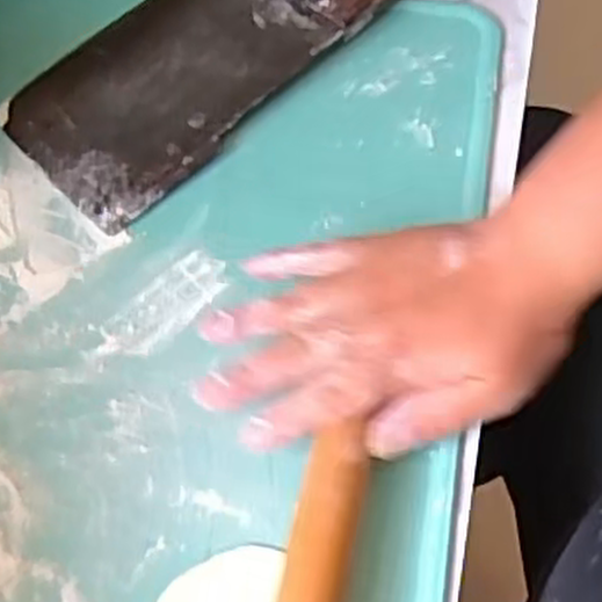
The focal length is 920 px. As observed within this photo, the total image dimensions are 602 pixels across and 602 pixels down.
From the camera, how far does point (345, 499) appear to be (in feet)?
1.190

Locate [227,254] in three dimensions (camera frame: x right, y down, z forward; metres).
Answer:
(-0.036, -0.023, 0.446)

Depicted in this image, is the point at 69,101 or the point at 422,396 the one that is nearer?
the point at 422,396

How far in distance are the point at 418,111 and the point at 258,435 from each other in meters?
0.204

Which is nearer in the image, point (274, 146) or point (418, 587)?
point (418, 587)

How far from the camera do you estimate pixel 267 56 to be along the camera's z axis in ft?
1.639

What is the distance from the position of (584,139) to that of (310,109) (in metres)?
0.154

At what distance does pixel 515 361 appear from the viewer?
374mm

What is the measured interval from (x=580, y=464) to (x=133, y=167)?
351 mm

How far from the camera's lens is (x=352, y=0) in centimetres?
49.4

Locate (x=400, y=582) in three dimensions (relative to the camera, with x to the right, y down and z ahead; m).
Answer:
(0.038, 0.109, 0.373)

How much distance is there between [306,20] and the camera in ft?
1.665

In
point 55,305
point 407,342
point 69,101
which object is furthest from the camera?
point 69,101

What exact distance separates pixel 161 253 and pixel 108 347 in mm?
55

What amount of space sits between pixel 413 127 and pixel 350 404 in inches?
6.92

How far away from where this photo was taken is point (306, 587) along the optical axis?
1.146 ft

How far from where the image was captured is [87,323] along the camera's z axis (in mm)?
430

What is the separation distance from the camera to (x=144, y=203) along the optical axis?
0.459 meters

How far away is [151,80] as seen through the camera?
1.607ft

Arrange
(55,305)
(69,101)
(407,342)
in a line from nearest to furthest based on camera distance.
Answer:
(407,342) → (55,305) → (69,101)

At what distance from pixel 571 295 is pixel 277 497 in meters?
0.144

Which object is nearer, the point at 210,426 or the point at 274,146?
the point at 210,426

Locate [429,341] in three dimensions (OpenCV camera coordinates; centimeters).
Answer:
(5.0, 1.5, 37.1)
